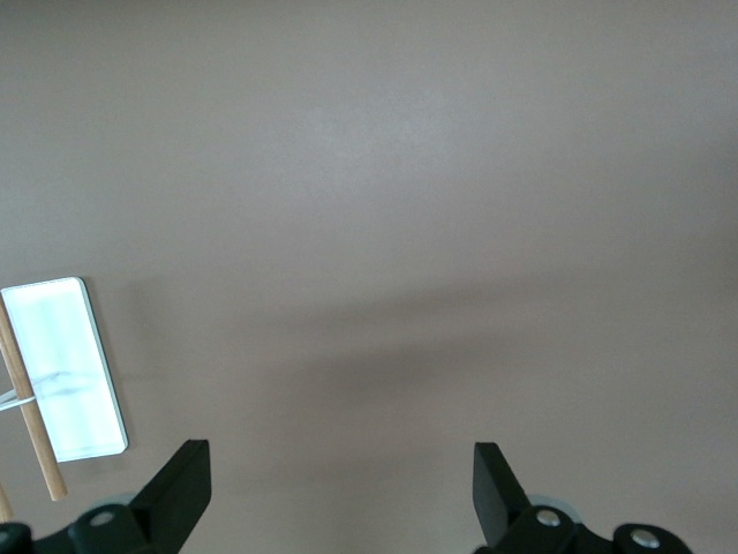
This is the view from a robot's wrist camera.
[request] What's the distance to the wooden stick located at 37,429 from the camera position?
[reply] The depth is 0.50 m.
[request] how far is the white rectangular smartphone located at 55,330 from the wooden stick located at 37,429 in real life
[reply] Around 0.13 m, point to point.
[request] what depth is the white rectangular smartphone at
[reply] About 0.58 m.
